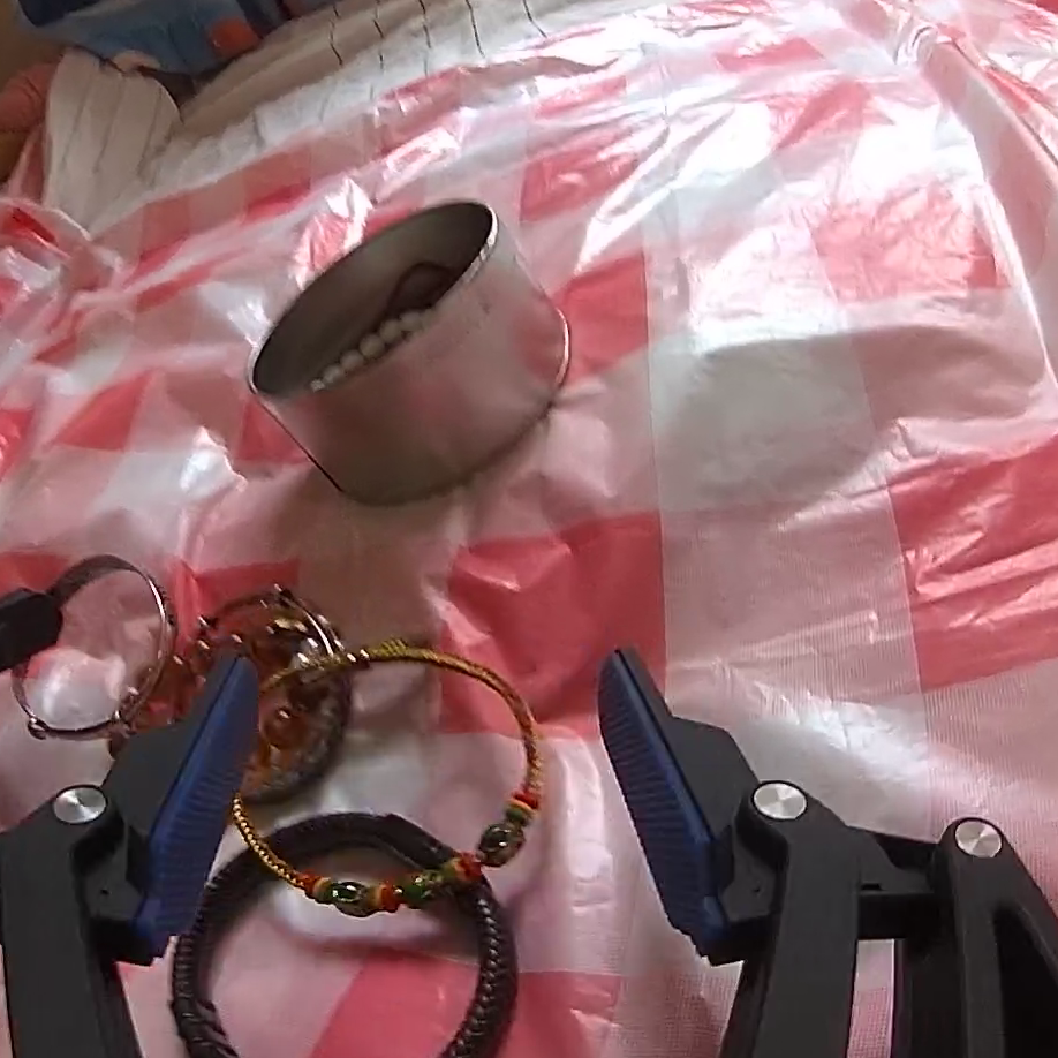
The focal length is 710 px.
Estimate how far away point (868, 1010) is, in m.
0.076
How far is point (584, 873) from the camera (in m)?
0.121
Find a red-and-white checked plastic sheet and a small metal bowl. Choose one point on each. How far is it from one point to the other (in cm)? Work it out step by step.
Red-and-white checked plastic sheet: at (941, 450), depth ~ 13.1 cm
Small metal bowl: at (467, 365), depth ~ 19.4 cm
Gap across the image ~ 10.9 cm
Depth gap = 19.4 - 13.1 = 6.3 cm
Total distance = sqrt(gap across the image**2 + depth gap**2) = sqrt(10.9**2 + 6.3**2) = 12.6 cm
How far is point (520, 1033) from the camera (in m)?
0.098
